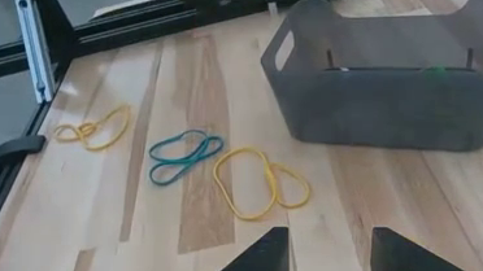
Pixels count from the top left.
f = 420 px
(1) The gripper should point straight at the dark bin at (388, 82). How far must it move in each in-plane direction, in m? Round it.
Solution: 0.06m to the right; 0.01m up
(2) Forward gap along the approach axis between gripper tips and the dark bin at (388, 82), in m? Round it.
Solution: 0.21m
